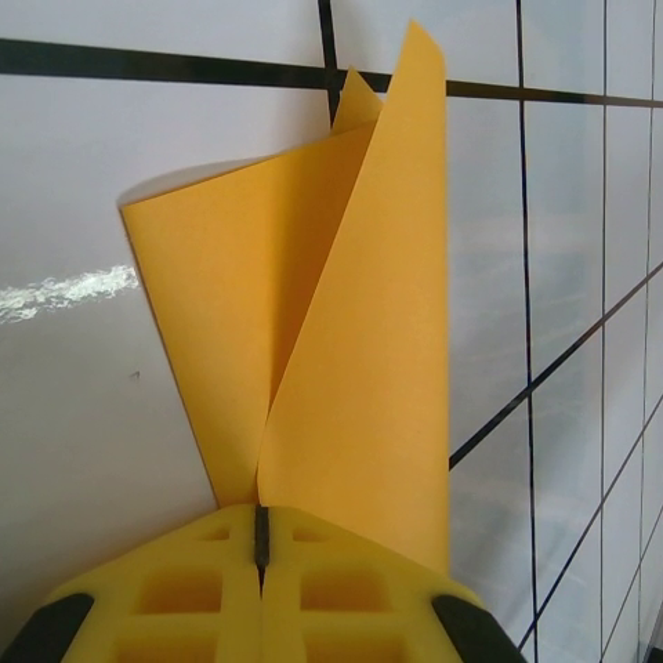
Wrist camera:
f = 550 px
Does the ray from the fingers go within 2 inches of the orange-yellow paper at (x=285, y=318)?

yes

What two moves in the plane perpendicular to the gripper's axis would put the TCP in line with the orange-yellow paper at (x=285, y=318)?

right 0.2 inches / up 1.2 inches

